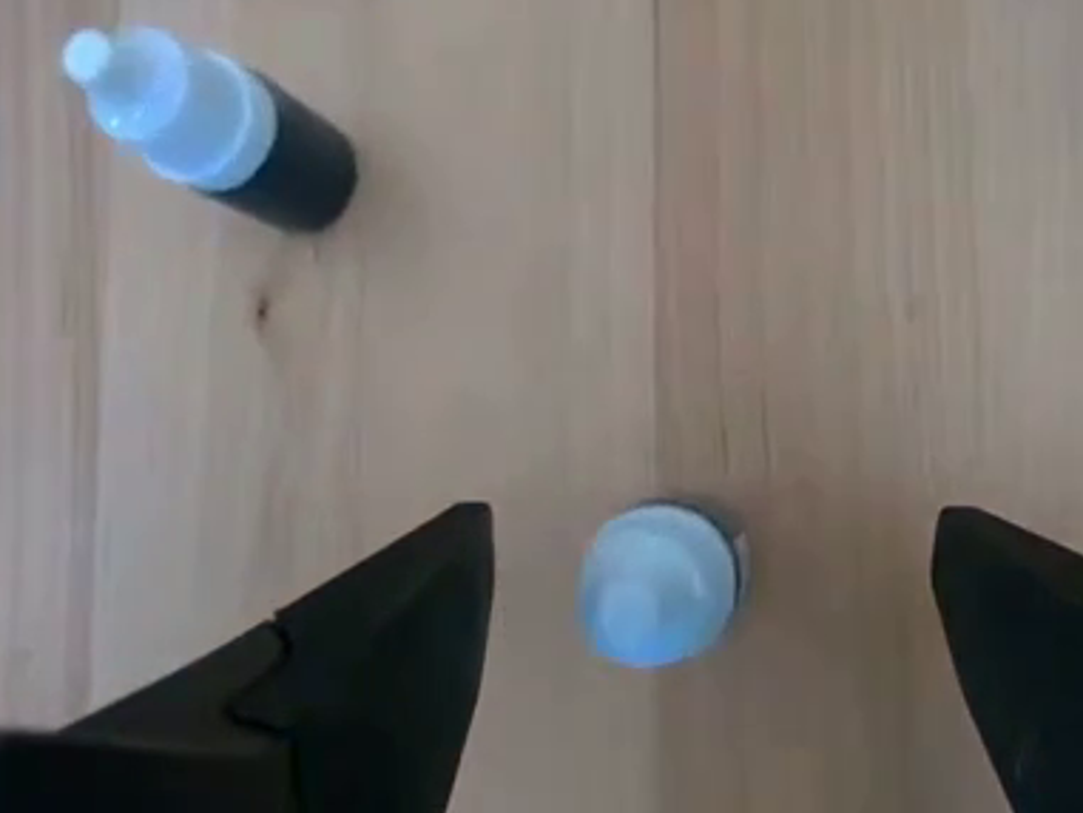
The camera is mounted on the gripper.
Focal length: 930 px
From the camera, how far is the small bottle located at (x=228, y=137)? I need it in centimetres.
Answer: 11.9 cm.
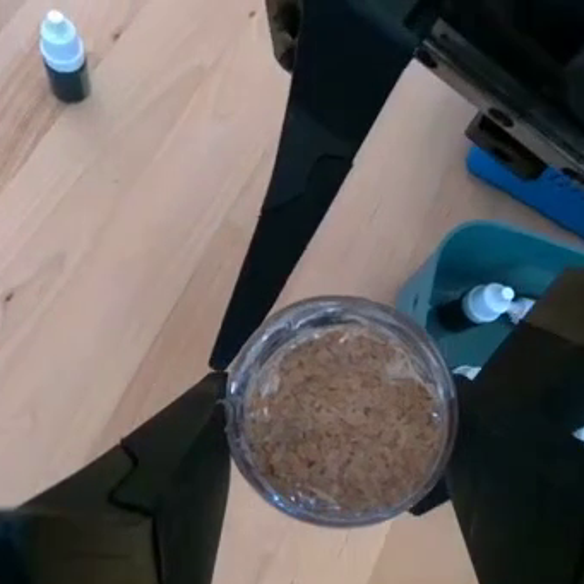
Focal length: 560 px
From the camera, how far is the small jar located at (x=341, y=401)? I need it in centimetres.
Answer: 8.6 cm.
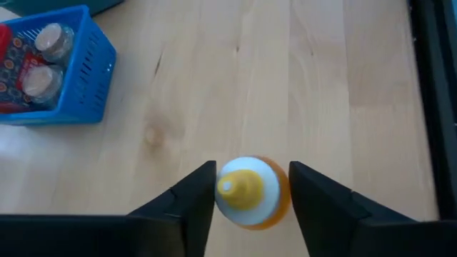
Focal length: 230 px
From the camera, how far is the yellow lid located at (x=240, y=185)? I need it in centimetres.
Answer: 8.3 cm.
